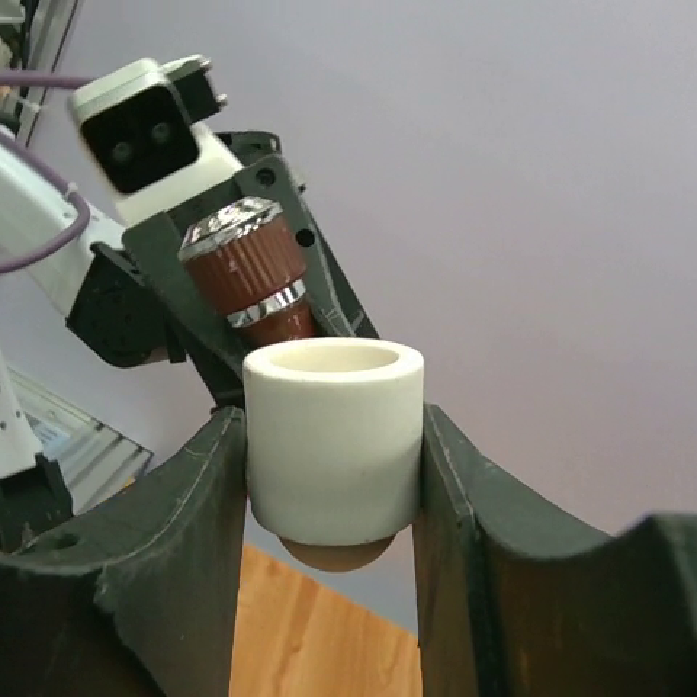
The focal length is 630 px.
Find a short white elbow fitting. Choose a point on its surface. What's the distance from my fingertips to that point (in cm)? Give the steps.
Where the fingertips would meet: pixel (305, 420), depth ≈ 14.9 cm
Short white elbow fitting: pixel (334, 388), depth ≈ 10.8 cm
Ahead = object depth - fingertip depth = 10.8 - 14.9 = -4.1 cm
Right of the fingertips ≈ 0.7 cm
Down from the fingertips ≈ -1.0 cm
Total distance = √(ahead² + right² + down²) = √((-4.1)² + 0.7² + (-1.0)²) = 4.3 cm
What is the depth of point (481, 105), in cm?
63.3
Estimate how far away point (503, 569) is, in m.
0.060
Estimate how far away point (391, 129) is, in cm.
65.2
